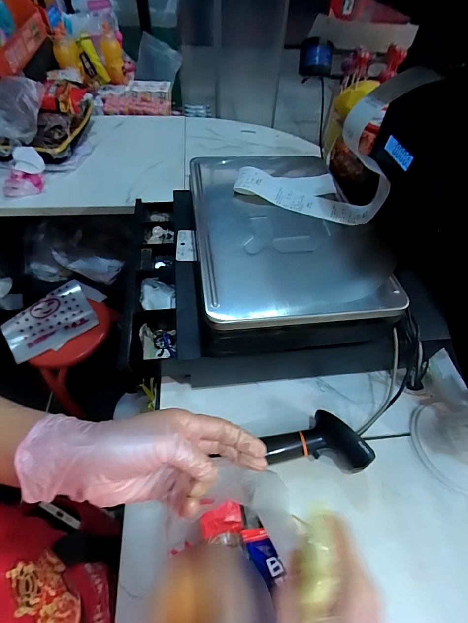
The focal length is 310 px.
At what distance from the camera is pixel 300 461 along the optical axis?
449mm

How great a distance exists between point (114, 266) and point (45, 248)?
0.24m

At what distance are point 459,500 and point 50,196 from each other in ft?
3.38

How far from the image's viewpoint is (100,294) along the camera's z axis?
3.527ft

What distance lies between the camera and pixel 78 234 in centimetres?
102.8

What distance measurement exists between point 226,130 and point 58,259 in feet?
2.30

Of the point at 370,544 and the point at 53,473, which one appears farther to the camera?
the point at 370,544

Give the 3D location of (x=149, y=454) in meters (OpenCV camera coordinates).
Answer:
(-0.059, 0.101, 0.218)

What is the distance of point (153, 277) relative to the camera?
53.8 centimetres

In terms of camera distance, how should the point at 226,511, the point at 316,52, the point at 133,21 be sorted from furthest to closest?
the point at 133,21 → the point at 316,52 → the point at 226,511

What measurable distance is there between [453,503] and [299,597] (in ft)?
1.19

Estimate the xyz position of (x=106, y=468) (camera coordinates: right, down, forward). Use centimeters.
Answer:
(-8.7, 10.7, 21.2)

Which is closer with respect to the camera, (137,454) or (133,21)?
(137,454)

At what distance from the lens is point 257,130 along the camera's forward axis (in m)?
1.08

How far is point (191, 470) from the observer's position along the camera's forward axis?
22.9cm

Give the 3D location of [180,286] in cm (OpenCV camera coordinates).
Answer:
(-8.8, -4.2, 51.2)

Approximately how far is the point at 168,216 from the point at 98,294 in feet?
1.84

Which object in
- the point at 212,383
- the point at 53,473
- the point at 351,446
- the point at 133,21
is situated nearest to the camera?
the point at 53,473

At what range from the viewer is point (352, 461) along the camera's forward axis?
40.6 centimetres

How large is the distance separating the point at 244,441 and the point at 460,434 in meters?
0.35

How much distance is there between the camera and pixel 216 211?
52.9 cm

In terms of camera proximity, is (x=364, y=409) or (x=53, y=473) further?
(x=364, y=409)

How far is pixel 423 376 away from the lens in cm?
52.9
